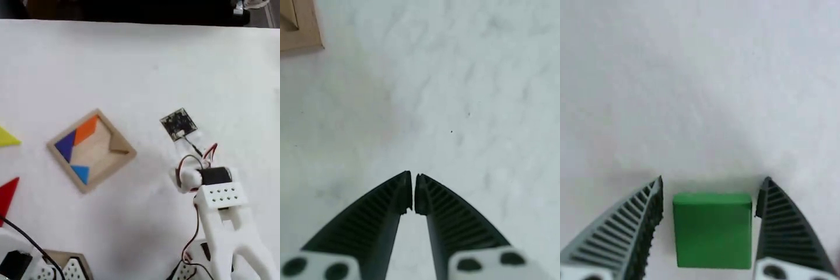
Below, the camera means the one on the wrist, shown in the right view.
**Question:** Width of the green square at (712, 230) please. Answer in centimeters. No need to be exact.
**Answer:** Approx. 3 cm.

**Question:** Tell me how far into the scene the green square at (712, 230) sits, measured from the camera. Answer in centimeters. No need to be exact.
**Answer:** Approx. 12 cm.

